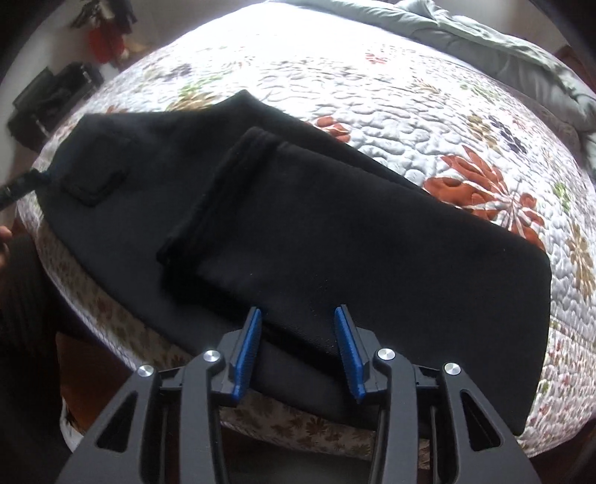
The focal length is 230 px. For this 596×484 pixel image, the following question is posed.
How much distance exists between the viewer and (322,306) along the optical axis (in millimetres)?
117

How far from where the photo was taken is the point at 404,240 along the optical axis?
0.417ft

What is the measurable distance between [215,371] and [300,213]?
100mm

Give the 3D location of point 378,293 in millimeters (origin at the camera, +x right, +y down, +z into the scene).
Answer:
(44, 21, 119)

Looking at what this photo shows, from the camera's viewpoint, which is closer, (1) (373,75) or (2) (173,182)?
(2) (173,182)

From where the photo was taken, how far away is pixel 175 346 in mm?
122

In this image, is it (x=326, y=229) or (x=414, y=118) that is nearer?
(x=326, y=229)

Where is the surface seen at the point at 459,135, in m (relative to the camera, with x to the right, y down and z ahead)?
(0.187, -0.138, 0.190)

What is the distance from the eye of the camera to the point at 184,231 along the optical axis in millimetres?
131

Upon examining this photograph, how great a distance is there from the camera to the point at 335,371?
10.7 centimetres

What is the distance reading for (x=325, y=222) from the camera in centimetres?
13.6

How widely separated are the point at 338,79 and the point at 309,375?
1.067 ft

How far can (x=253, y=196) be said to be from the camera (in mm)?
146

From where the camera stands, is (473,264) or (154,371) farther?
(473,264)

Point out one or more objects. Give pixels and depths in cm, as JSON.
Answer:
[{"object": "pants", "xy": [335, 238], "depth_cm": 13.2}, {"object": "floral quilt", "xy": [410, 86], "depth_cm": 23.7}]

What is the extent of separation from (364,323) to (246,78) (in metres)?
0.337

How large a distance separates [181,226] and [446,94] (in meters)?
0.399

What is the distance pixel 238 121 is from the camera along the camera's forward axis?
0.562ft
